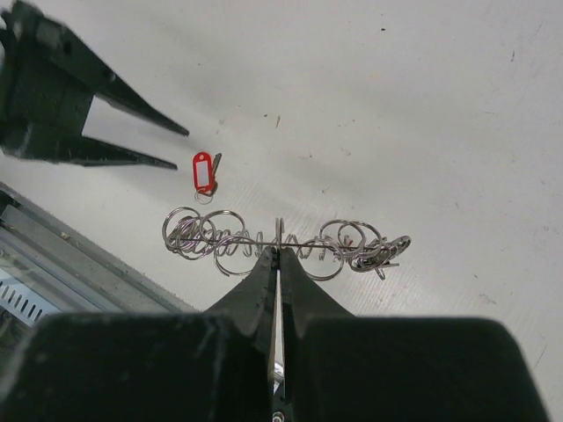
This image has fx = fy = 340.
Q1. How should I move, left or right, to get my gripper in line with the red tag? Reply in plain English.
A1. The red tag lies to the gripper's left.

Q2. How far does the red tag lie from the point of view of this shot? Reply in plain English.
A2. Seen from the camera, the red tag lies at a depth of 39.9 cm.

